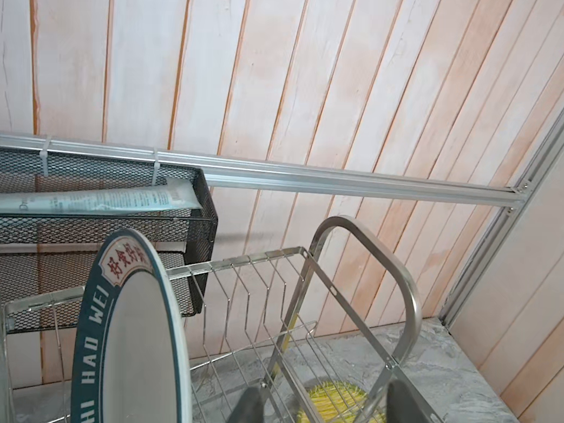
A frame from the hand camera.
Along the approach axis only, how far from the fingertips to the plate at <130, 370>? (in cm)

10.2cm.

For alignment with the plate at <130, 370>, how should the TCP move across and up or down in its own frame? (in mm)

128mm to the left, 118mm down.

